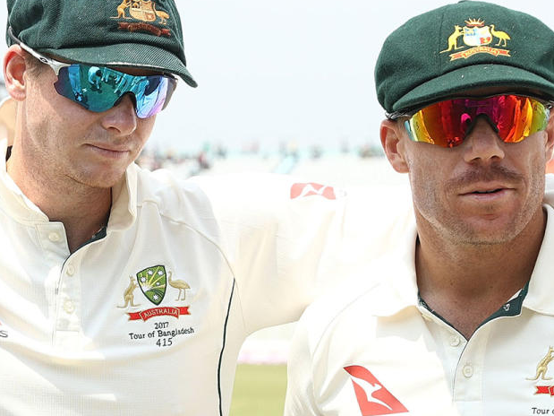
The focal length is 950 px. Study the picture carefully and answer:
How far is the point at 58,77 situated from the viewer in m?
3.00

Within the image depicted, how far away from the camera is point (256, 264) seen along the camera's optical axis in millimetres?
3314

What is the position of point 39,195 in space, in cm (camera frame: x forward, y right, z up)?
(311, -78, 4)

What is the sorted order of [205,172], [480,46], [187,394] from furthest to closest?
[205,172] > [187,394] > [480,46]

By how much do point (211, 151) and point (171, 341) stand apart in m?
32.2

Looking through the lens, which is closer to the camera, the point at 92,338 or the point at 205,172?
the point at 92,338

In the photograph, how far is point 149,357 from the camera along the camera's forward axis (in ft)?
9.88

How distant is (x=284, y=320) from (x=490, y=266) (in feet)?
2.81

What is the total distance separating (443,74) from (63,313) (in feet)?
4.48

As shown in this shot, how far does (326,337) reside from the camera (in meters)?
2.84

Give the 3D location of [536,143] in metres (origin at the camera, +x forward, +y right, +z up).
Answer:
(2.67, 0.73, 0.18)

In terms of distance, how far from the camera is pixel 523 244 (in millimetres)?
2796

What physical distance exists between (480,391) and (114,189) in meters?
1.36

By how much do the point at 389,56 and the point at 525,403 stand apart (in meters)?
1.04

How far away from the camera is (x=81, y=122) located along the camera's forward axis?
3.01m

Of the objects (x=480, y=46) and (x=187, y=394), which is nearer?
(x=480, y=46)

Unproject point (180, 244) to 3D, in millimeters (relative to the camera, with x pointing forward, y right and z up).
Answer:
(3201, -326, -122)

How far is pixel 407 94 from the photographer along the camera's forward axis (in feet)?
8.73

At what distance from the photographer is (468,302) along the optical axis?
2801 mm

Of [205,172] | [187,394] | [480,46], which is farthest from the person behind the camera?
[205,172]

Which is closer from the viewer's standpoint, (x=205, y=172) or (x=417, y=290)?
(x=417, y=290)

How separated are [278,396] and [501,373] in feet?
27.0

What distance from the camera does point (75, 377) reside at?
9.58 ft
